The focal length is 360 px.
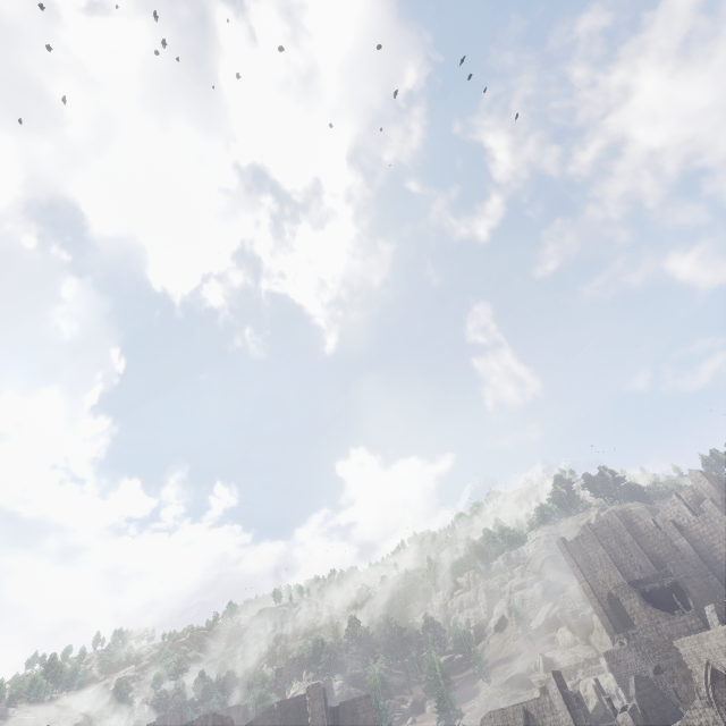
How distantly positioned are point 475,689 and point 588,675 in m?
32.9

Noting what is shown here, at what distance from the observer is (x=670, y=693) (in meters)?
38.2

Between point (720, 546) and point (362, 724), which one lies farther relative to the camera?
point (362, 724)

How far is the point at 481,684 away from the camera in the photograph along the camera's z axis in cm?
7862

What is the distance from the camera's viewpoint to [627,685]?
4153 cm

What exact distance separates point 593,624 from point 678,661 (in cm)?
3934

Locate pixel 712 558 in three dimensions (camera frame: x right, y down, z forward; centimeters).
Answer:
(3859, 2158, 4003)

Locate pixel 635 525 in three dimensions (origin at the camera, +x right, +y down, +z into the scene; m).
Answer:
(35.14, 20.96, 46.75)

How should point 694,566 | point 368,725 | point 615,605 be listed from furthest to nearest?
point 615,605
point 368,725
point 694,566

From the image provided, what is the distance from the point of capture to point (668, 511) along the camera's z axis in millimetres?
51531

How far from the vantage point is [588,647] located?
64.6 metres

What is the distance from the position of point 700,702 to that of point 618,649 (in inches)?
852

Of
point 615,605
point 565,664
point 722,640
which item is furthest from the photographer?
point 565,664

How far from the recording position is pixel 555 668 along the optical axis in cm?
6538

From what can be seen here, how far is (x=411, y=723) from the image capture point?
241 ft

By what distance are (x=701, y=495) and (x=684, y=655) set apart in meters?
32.1

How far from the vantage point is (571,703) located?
31922 millimetres

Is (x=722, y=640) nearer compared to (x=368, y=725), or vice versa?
(x=722, y=640)

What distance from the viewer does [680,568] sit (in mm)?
37406

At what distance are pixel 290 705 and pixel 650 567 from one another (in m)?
46.4

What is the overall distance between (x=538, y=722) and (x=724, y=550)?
26902mm

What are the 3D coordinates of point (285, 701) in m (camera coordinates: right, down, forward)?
(-9.26, 40.34, 43.25)
